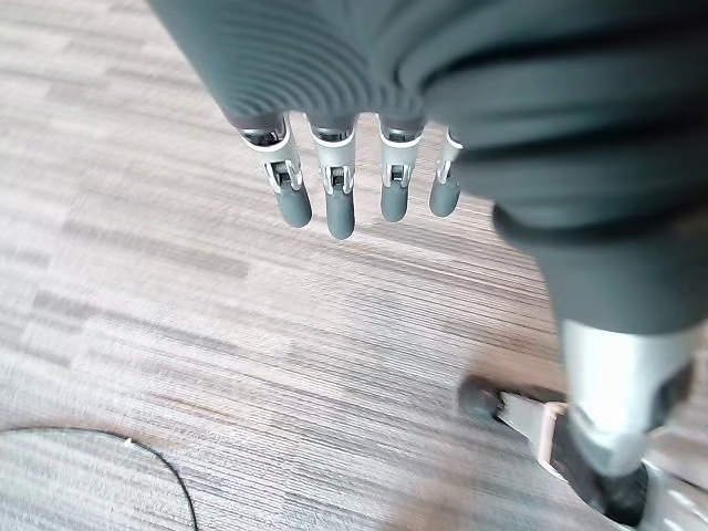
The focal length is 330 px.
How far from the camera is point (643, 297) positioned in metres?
0.061

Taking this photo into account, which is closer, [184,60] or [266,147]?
[266,147]

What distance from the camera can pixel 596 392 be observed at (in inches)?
4.21

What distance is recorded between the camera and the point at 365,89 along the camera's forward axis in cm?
7.0

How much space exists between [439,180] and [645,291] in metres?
0.094

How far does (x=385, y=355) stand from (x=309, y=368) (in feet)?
0.373

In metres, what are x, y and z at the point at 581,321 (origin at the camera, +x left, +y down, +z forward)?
(-0.047, 0.010, 0.073)

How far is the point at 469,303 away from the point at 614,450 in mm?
369

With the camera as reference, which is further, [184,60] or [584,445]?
[184,60]

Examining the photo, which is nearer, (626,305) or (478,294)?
(626,305)

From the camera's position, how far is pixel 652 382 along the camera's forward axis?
97mm

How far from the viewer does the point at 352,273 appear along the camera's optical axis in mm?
509

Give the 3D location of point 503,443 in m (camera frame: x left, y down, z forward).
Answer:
(-0.195, 0.236, 0.470)

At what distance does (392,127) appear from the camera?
12.2 centimetres

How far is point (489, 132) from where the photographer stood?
0.197ft

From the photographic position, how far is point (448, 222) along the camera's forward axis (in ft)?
1.703

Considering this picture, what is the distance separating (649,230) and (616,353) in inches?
1.72

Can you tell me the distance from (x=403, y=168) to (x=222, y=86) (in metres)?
0.089

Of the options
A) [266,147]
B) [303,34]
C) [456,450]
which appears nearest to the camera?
[303,34]

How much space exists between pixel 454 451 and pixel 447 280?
0.794 ft

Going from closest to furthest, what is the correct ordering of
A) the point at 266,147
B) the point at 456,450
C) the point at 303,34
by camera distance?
the point at 303,34 < the point at 266,147 < the point at 456,450

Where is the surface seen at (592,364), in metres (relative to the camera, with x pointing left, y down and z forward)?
(-0.064, 0.025, 0.095)

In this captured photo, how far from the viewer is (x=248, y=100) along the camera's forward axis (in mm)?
79
